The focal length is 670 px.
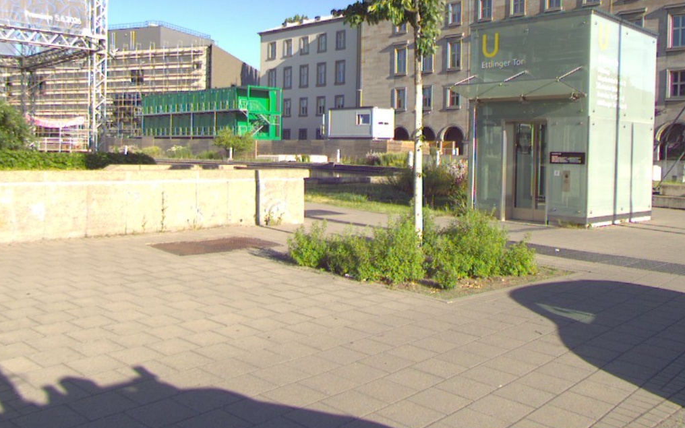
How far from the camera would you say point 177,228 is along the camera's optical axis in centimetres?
1030

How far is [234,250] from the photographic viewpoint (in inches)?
342

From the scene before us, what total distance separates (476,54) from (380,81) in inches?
2435

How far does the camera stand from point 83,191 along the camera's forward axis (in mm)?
9205

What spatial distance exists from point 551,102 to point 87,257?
10.1m

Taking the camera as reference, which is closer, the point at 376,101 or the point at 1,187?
the point at 1,187

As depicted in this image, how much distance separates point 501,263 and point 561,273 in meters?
0.85

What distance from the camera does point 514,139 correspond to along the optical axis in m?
15.0

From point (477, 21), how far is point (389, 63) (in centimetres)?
6113

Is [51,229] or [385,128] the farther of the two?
[385,128]

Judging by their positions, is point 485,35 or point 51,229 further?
point 485,35

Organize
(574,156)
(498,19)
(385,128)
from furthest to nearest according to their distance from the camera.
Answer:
(385,128)
(498,19)
(574,156)

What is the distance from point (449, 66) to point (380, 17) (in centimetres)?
6314

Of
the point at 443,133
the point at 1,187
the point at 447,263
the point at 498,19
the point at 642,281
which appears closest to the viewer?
the point at 447,263

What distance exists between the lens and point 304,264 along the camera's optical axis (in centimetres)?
793

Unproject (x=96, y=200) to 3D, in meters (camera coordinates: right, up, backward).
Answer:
(-3.51, 0.18, -9.33)

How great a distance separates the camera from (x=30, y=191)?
8.65 meters

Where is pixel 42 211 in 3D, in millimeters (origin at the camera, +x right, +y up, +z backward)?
(-4041, 22, -8809)

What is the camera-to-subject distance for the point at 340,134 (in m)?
65.5

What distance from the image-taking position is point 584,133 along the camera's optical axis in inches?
537

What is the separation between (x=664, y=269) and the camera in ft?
28.3

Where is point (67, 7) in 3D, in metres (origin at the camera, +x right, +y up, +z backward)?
(-6.52, 4.72, -15.18)

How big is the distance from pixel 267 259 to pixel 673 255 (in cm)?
594
